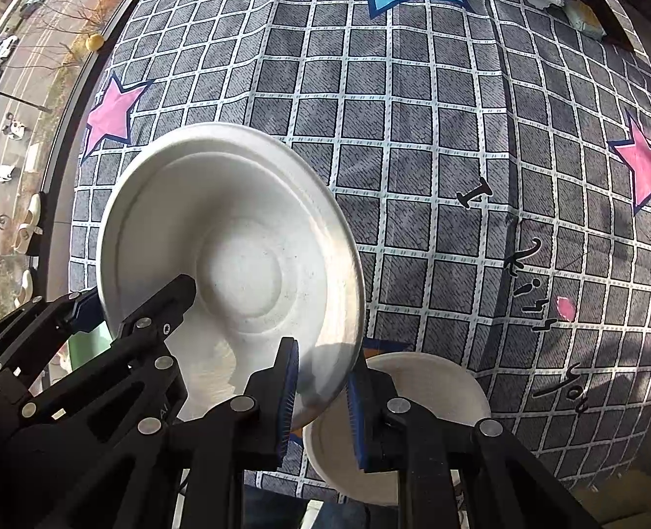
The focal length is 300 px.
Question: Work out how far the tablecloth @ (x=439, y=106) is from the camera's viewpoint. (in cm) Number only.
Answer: 21

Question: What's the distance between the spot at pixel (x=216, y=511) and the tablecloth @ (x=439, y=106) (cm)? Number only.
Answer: 27

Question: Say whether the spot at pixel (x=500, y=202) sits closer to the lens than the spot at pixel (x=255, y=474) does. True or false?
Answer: true

